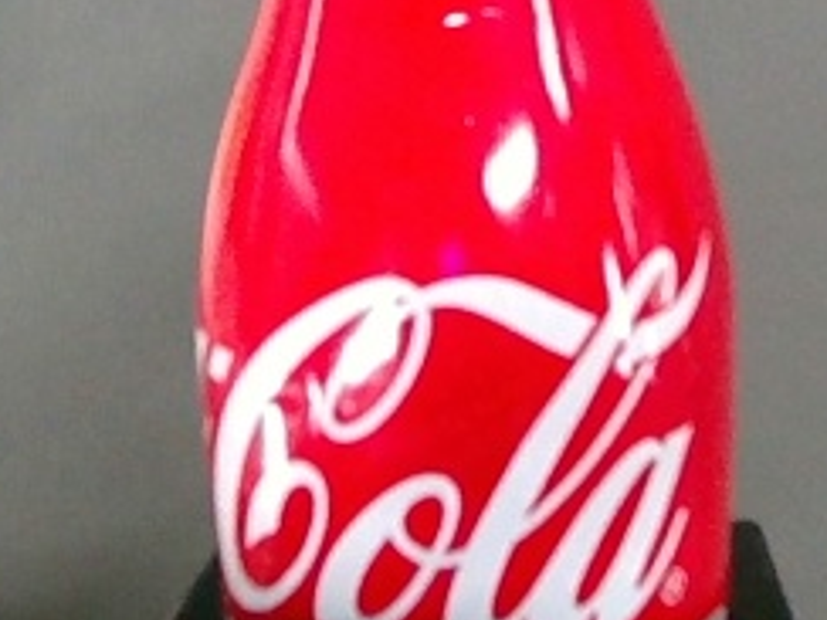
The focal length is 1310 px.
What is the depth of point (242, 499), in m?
0.109
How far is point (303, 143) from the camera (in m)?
0.104
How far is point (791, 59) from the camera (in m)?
0.414
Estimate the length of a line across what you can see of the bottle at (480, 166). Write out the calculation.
Actual size ≈ 4.1 cm
Endpoints: (218, 166), (706, 166)
Size in pixels = 706 - 218 = 488 px
